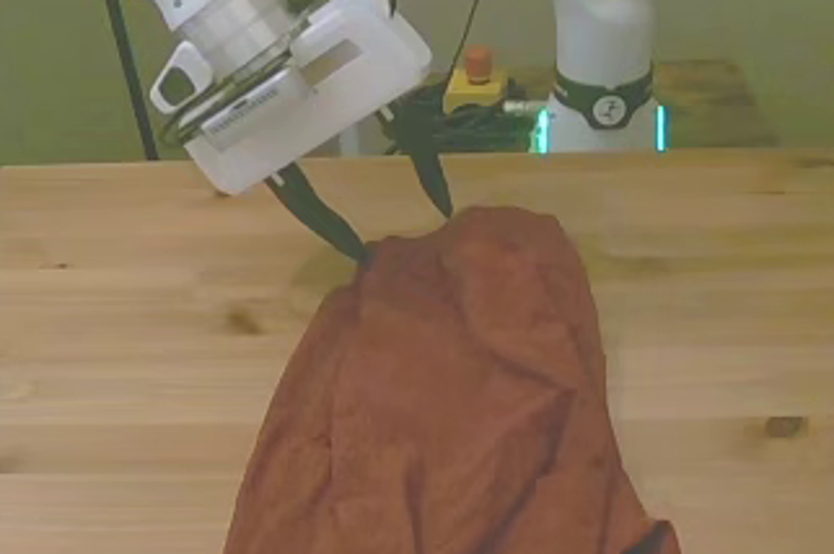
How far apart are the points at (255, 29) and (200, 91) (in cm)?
6.9
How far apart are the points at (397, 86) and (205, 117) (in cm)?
15.1
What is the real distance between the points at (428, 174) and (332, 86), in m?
0.10
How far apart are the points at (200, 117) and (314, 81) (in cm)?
9.6
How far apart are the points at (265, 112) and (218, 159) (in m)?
0.06
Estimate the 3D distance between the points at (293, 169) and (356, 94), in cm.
9.5
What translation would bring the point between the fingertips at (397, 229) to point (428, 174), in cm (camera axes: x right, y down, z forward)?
2.5, -4.0, -3.9
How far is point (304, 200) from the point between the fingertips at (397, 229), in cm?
7.5
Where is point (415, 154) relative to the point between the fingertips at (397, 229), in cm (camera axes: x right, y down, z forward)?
1.6, -5.4, -5.0
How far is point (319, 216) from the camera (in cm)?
78.7
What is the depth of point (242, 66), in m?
0.70
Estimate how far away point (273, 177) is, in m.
0.78
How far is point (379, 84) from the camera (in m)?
0.71
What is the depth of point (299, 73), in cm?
72.2
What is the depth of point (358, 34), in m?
0.69
